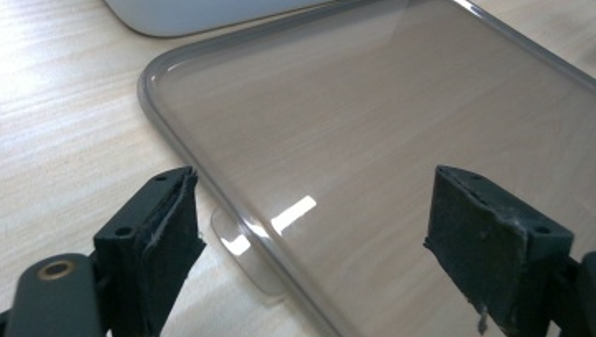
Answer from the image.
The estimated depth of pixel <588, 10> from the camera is 44.4 cm.
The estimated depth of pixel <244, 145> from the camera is 18.1 cm.
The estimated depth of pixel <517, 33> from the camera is 34.2 cm.
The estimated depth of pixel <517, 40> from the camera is 33.9 cm.
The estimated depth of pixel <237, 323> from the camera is 13.0 cm.
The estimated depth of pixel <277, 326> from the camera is 13.3 cm.
